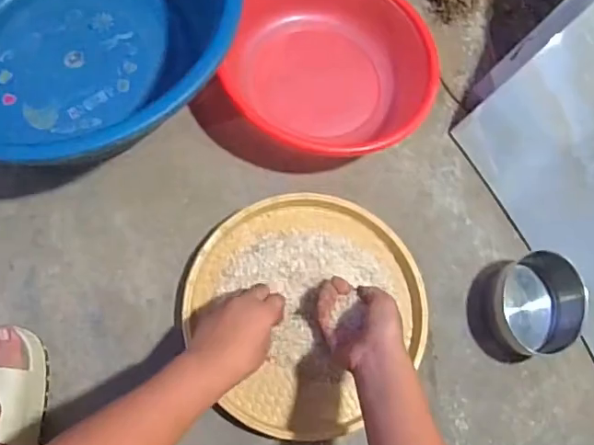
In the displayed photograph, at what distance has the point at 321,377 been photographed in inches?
23.77

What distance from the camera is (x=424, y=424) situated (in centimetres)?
44.3

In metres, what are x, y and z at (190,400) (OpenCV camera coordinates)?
(-0.083, 0.142, 0.432)

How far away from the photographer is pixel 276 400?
0.595 meters

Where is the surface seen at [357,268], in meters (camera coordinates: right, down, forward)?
(0.068, 0.050, 0.632)

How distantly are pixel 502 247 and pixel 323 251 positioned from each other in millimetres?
245

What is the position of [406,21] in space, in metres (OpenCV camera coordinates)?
(0.141, -0.248, 0.664)

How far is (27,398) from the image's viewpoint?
1.644 feet

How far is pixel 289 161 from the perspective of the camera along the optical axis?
0.678 m

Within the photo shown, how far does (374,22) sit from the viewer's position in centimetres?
67.6

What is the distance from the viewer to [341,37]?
2.237 feet

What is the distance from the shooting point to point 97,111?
64.8 cm

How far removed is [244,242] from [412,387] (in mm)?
256

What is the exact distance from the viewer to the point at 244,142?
2.225ft

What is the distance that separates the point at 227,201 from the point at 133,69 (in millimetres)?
210
